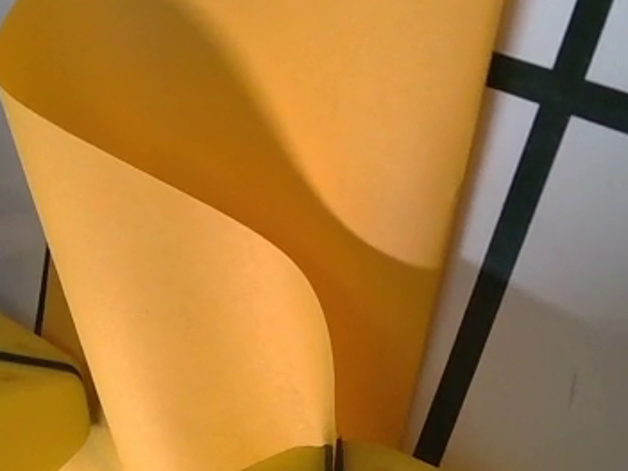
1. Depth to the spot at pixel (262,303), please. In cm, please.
The depth of the spot at pixel (262,303) is 9.7 cm.
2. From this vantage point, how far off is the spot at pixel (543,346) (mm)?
In this image, the depth of the spot at pixel (543,346) is roughly 81 mm.
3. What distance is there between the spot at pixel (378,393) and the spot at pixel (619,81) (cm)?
Measured point to point, the spot at pixel (378,393) and the spot at pixel (619,81) are 4.7 cm apart.
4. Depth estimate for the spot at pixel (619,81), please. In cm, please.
In camera coordinates, the spot at pixel (619,81) has a depth of 7.2 cm.
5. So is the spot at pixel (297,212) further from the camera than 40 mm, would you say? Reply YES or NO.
YES
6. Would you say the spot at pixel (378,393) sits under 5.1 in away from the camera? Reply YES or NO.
YES
